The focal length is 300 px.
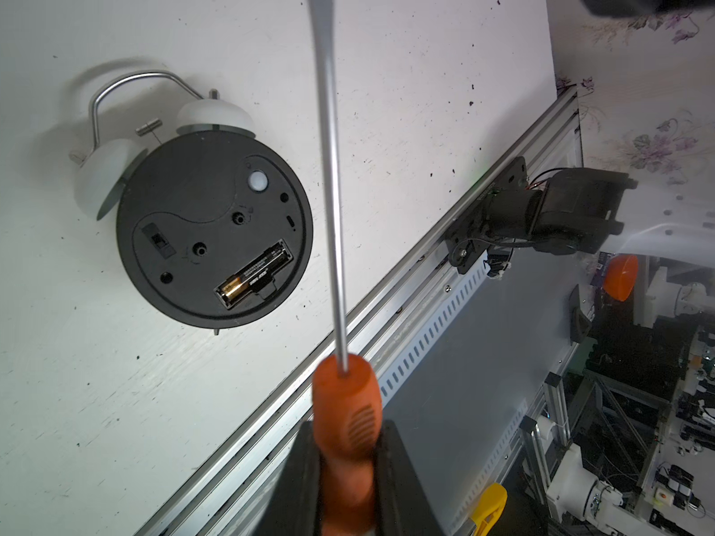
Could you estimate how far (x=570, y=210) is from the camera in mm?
350

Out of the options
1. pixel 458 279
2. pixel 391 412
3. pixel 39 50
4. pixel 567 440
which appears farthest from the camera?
pixel 567 440

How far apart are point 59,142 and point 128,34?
76 millimetres

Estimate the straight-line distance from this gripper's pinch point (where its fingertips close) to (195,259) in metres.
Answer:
0.142

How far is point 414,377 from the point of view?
1.363 ft

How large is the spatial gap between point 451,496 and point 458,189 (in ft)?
1.622

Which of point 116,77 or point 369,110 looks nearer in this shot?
point 116,77

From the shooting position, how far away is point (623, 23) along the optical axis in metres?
0.471

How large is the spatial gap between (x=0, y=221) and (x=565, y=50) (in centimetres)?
76.1

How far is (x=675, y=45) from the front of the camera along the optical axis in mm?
449

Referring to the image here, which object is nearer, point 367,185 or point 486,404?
point 367,185

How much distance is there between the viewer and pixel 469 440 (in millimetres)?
541

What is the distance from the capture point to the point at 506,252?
0.476m

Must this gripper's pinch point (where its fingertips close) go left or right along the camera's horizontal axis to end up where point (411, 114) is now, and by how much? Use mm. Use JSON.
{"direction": "right", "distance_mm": 61}

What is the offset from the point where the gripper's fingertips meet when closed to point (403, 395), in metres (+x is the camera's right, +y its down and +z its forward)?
(0.063, 0.111, 0.311)

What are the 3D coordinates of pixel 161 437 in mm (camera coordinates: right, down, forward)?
(-156, 126, 237)

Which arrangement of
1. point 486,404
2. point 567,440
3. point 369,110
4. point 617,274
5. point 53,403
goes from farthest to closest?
point 567,440, point 617,274, point 486,404, point 369,110, point 53,403

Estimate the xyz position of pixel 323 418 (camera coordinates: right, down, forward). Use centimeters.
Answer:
(-0.8, 3.1, 6.7)

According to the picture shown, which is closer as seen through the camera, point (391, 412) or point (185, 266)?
point (185, 266)

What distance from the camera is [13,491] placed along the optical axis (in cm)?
19.0

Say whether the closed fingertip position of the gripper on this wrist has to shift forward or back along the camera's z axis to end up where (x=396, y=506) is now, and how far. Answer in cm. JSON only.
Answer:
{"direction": "back", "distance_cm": 4.0}

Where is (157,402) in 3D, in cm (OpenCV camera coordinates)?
(-15.5, 9.8, 23.1)

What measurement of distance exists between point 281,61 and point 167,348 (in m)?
0.232

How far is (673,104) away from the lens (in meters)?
0.488

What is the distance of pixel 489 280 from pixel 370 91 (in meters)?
0.332

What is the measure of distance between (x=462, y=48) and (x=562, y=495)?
39.13 inches

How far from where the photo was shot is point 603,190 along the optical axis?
0.337 meters
